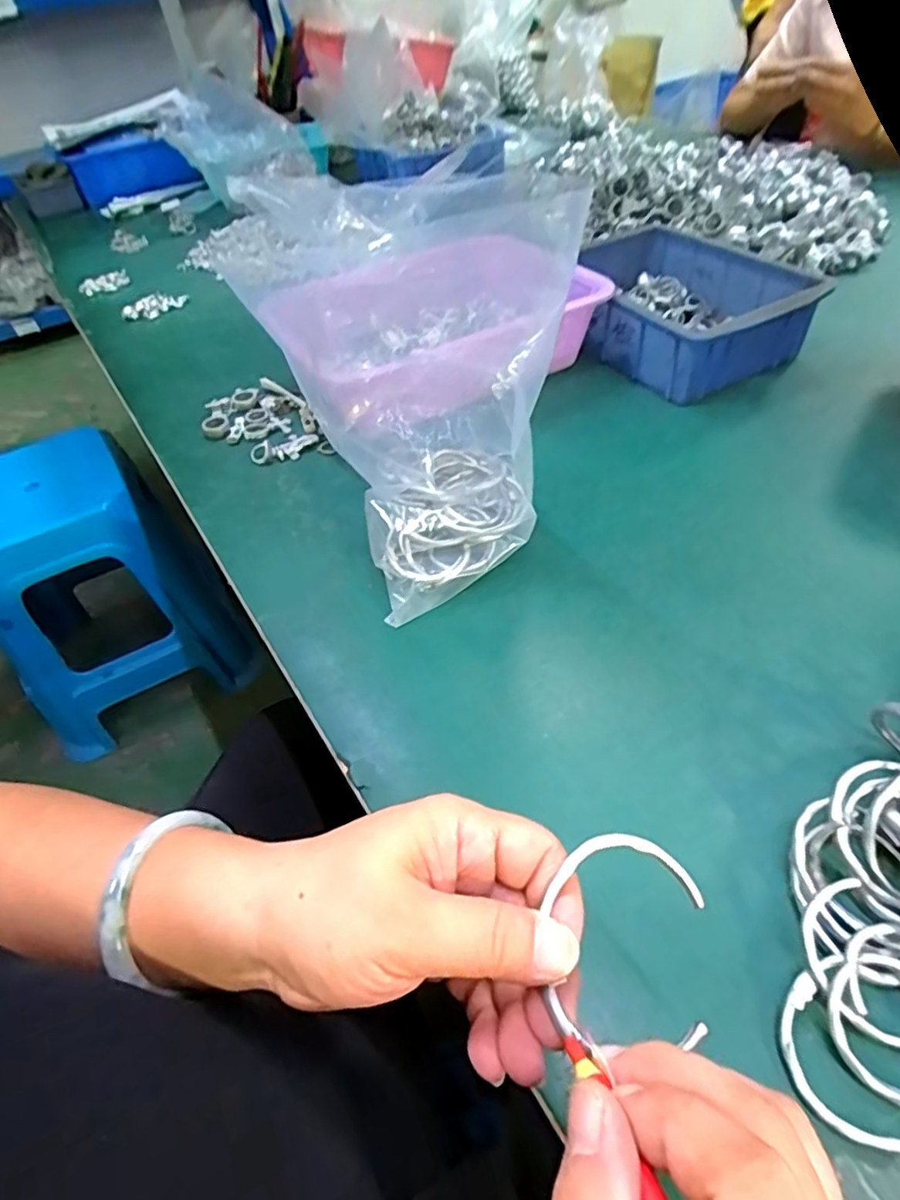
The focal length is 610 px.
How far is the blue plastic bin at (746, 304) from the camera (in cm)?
63.4
